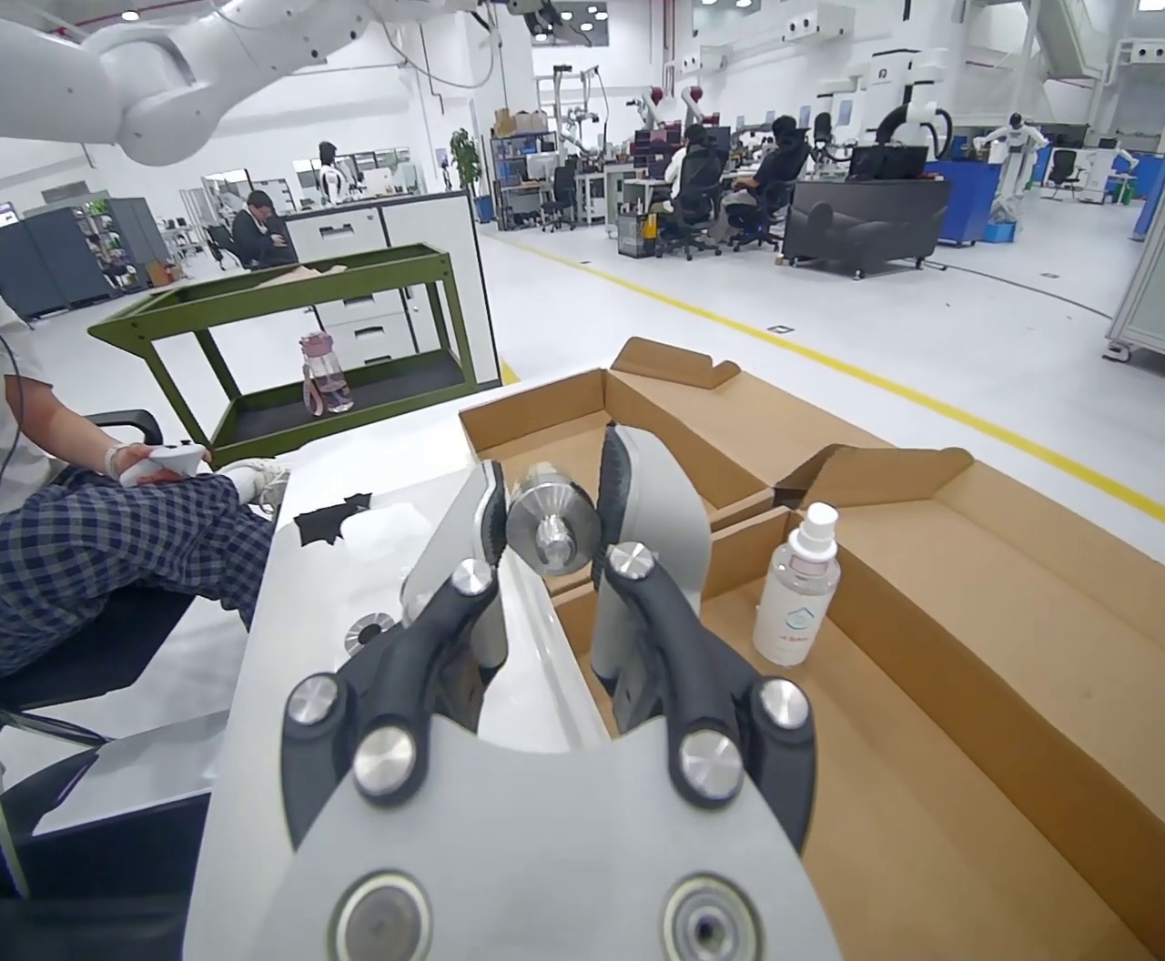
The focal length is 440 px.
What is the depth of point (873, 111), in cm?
283.2
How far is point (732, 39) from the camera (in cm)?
525.3
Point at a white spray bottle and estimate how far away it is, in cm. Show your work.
Location: (803, 579)
Edges: (768, 573), (833, 594)
Size in pixels = √((833 - 768)² + (594 - 573)²) = 68 px
Actual size ≈ 3.9 cm
Depth = focal length · actual size / size in pixels = 440 · 3.9 / 68 = 25.2 cm
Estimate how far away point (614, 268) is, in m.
3.965
